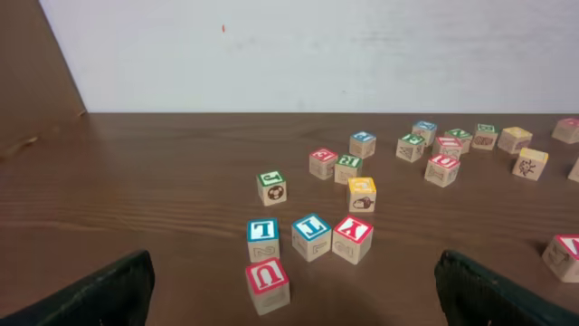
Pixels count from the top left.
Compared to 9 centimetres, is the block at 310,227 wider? No
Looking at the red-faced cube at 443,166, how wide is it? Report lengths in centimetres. About 4.1 centimetres
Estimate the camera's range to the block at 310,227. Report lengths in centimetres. About 29.4 centimetres
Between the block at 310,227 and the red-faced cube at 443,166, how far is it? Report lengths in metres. About 0.206 metres
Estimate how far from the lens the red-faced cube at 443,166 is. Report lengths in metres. About 0.379 metres
